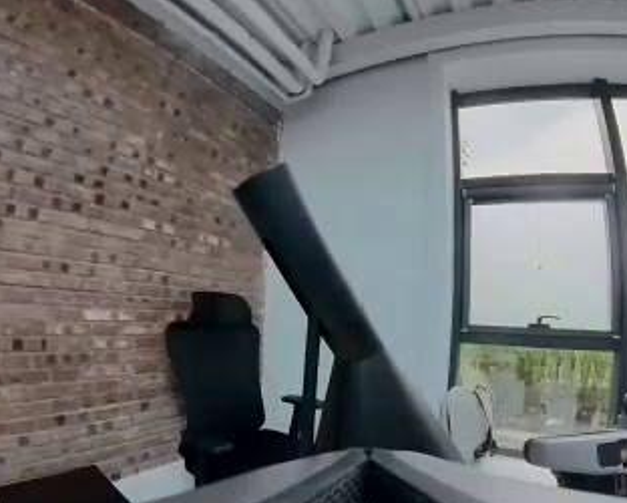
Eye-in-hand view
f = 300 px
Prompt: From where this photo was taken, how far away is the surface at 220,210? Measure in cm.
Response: About 174.0 cm.

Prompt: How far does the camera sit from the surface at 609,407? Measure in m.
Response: Its depth is about 0.995 m.

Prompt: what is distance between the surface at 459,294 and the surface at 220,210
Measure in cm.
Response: I get 143.0 cm.

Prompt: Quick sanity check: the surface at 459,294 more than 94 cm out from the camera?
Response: Yes

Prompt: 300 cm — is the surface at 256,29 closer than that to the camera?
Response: Yes

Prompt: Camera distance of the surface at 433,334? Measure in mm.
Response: The camera is 1381 mm from the surface at 433,334.

